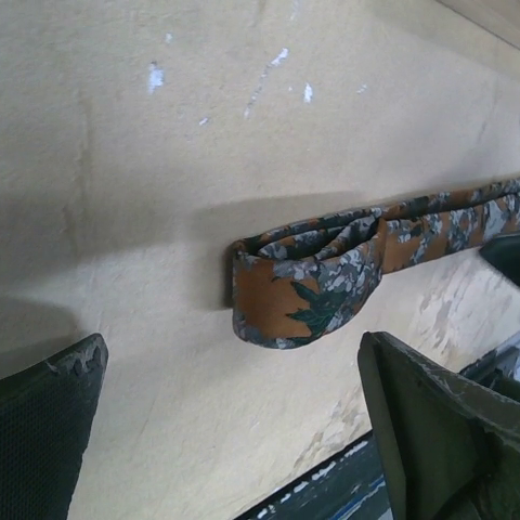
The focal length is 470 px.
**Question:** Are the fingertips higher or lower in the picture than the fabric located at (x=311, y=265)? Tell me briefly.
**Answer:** In the picture, the fingertips appear lower than the fabric located at (x=311, y=265).

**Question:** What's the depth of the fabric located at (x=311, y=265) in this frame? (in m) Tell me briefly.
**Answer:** Roughly 0.168 meters from the viewpoint.

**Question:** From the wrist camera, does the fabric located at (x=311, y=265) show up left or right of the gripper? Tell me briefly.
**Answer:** Right, that's it.

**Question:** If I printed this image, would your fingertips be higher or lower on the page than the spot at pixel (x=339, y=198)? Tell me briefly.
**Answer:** The fingertips are lower in the image.

